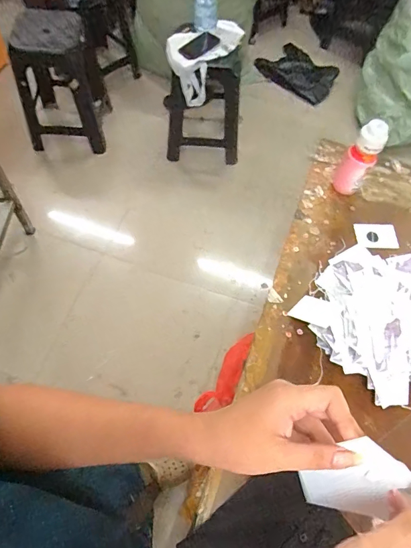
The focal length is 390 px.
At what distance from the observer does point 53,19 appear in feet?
5.339

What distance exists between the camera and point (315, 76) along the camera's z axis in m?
2.158

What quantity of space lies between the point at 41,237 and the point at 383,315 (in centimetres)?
138.8

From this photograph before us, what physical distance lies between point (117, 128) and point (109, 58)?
1.585ft

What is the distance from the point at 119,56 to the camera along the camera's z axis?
2.100 meters

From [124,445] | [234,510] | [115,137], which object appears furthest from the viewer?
[115,137]

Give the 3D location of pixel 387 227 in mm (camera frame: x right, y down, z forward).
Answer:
(402, -97, 880)

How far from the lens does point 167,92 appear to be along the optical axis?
205.2 cm

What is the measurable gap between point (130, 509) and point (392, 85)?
6.827 ft

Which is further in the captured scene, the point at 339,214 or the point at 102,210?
the point at 102,210

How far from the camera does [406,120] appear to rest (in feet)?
6.425

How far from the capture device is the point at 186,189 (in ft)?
6.536

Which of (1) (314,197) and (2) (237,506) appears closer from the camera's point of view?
(2) (237,506)

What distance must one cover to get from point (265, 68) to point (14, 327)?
5.973ft

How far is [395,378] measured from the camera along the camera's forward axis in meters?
0.674

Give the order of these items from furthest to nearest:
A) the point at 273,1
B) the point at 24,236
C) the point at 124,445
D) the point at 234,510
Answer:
1. the point at 273,1
2. the point at 24,236
3. the point at 234,510
4. the point at 124,445

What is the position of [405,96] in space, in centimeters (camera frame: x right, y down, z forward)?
(91.6, -79.6, 190.4)

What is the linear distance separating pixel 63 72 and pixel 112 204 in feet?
1.984

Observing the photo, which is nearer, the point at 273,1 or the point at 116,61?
the point at 116,61

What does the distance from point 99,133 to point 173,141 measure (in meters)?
0.351

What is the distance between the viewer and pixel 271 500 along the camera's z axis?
552 millimetres

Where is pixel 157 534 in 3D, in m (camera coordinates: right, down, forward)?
(-0.149, 0.813, 1.125)

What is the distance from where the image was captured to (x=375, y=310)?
709mm
